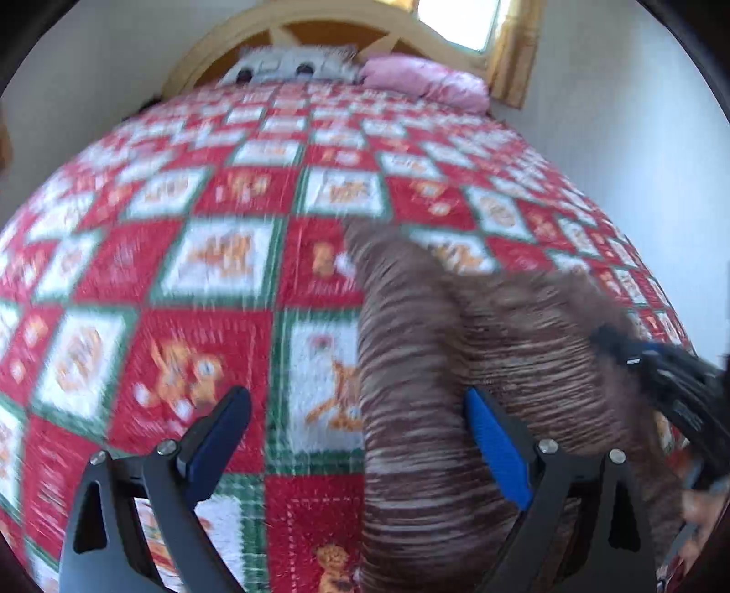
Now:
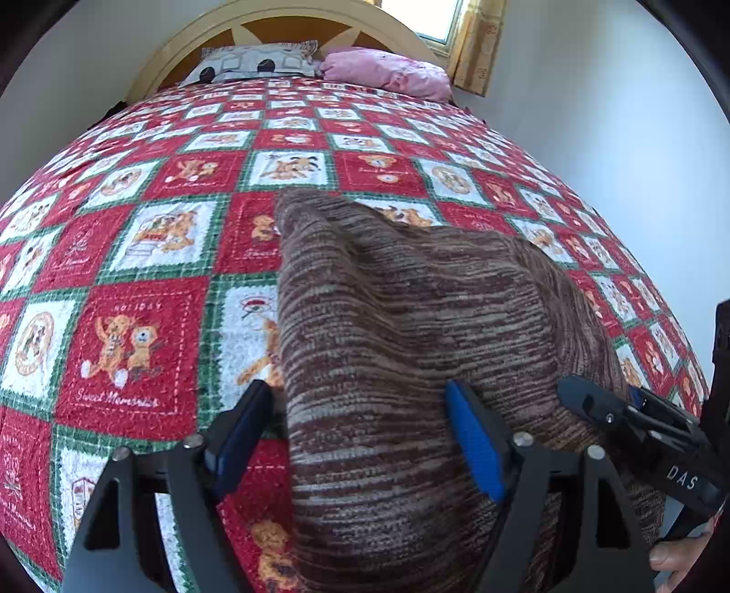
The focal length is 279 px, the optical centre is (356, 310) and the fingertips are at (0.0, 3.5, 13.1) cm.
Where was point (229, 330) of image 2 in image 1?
[297, 368]
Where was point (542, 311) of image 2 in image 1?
[591, 359]
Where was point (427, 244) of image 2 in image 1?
[492, 294]
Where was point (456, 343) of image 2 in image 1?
[518, 390]
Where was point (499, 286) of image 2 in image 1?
[555, 334]
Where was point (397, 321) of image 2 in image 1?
[469, 369]
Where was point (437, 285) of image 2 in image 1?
[507, 333]
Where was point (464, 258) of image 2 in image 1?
[525, 308]
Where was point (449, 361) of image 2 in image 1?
[512, 407]
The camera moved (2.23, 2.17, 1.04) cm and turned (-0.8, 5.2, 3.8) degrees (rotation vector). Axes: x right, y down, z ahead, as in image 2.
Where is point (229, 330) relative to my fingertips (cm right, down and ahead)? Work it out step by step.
Match in image 1: (297, 368)
Lens distortion: too large to triangulate
Depth ≈ 13.1 cm
Right of the camera ≈ -6.4 cm
Down from the camera ≈ 1.0 cm
Offset = (right, down, depth) − fingertips = (-6.4, 1.0, 13.1) − (0.0, 3.5, 13.1) = (-6.4, -2.5, 0.0) cm
Would the fingertips close on that exact spot? no
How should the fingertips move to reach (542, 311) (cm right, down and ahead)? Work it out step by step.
Match in image 1: (591, 359)
Lens distortion: too large to triangulate
Depth ≈ 13.1 cm
Right of the camera ≈ 10.4 cm
Down from the camera ≈ 0.0 cm
Offset = (right, down, depth) − fingertips = (10.4, 0.0, 13.1) − (0.0, 3.5, 13.1) = (10.4, -3.5, 0.0) cm
Would the fingertips close on that exact spot? no
